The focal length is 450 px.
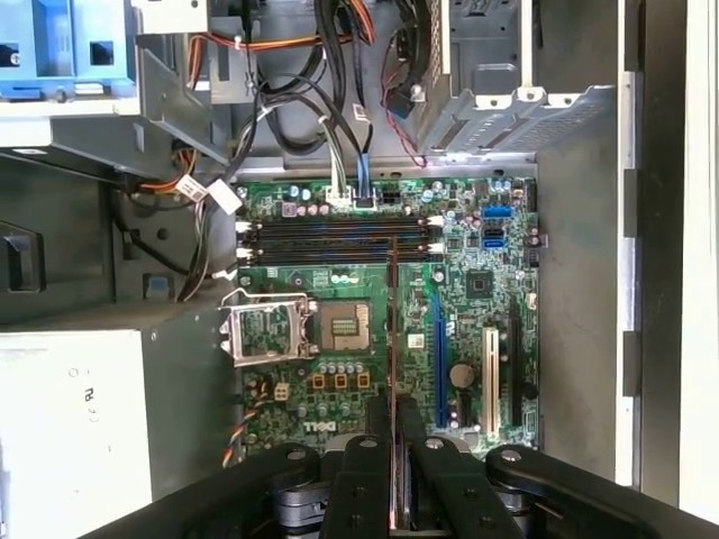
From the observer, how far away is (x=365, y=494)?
3.49 inches

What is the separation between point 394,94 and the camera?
311 millimetres

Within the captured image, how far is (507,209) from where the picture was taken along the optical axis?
13.88 inches

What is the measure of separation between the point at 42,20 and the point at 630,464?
34.9 cm

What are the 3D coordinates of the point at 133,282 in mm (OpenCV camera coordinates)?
(-191, 7, 372)

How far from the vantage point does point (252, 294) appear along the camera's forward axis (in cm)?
34.4

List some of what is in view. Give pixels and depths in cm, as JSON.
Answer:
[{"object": "green motherboard", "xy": [472, 282], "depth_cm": 36.0}]

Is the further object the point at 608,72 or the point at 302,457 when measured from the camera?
the point at 608,72

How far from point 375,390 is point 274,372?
8.5 cm

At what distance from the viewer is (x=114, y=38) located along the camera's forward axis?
199mm

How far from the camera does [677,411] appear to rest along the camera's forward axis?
0.686 ft

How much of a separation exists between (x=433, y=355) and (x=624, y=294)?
0.178m

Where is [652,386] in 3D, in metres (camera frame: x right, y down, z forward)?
(0.139, 0.053, 0.209)

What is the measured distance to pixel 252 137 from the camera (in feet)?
1.005

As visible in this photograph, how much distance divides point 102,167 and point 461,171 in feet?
0.854

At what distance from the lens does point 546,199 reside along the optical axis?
0.345m

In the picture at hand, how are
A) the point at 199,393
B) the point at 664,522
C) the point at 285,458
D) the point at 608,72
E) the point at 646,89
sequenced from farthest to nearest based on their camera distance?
the point at 199,393
the point at 608,72
the point at 646,89
the point at 285,458
the point at 664,522

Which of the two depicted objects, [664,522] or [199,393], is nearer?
[664,522]
